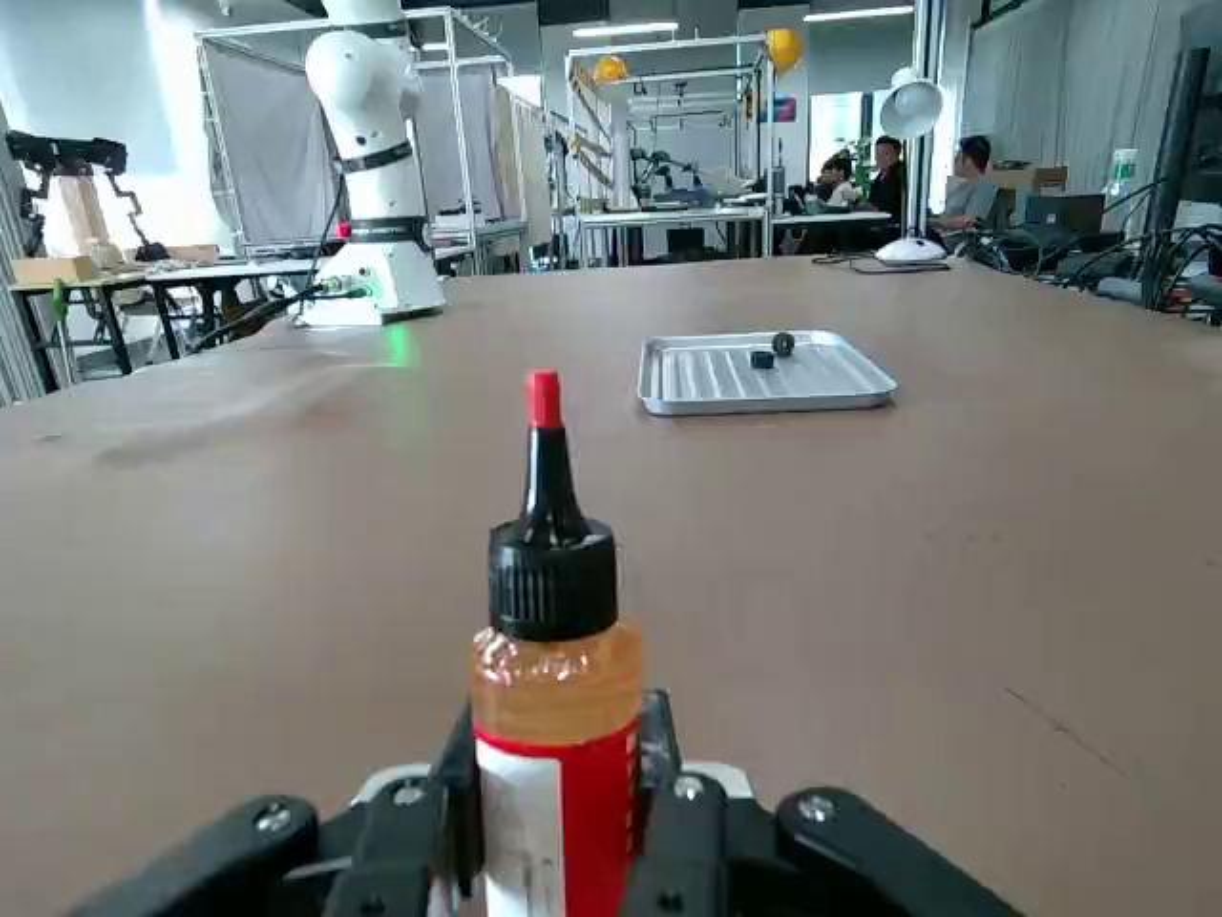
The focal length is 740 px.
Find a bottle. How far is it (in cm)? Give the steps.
Position in the image: (558, 667)
Endpoints: (474, 643), (640, 643)
Size in pixels = 640 - 474 = 166 px
Physical size ≈ 2.7 cm
Depth = focal length · physical size / size in pixels = 740 · 2.7 / 166 = 12.0 cm
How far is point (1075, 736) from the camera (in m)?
0.222
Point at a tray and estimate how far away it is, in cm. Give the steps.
Position in the image: (701, 373)
Endpoints: (639, 376), (876, 367)
Size in pixels = √((876 - 639)² + (376 - 367)²) = 237 px
Physical size ≈ 20.0 cm
Depth = focal length · physical size / size in pixels = 740 · 20.0 / 237 = 62.4 cm
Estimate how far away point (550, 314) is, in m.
1.104
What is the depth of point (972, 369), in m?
0.641
